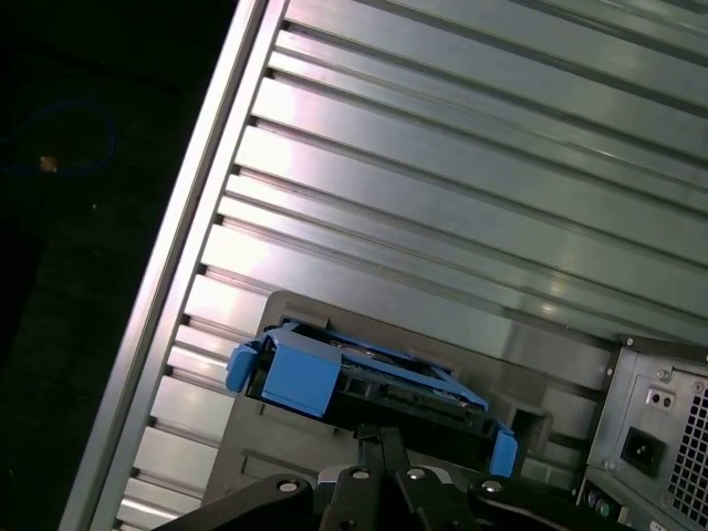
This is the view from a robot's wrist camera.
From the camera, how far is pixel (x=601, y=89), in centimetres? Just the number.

34.1

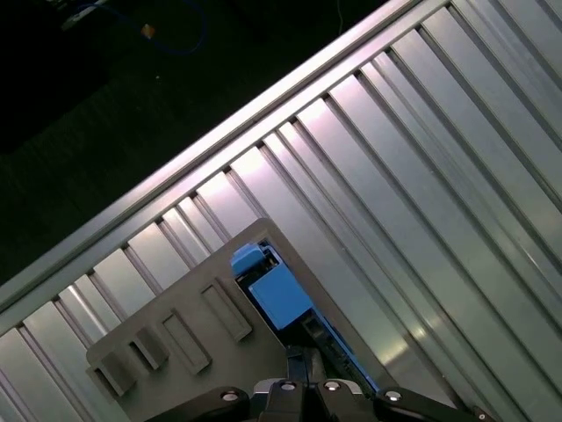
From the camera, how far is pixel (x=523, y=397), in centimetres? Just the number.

32.6

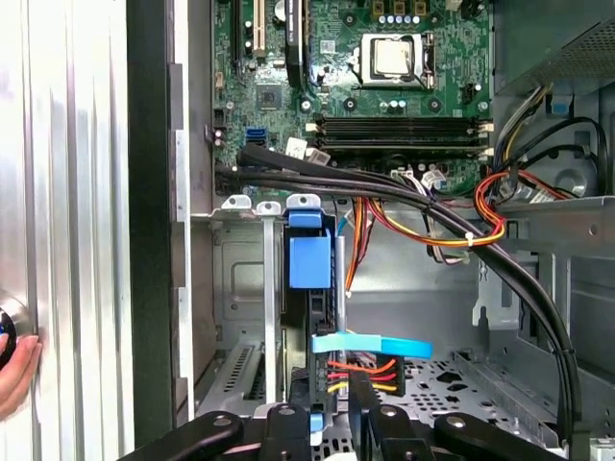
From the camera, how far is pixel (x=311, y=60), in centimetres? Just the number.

33.0

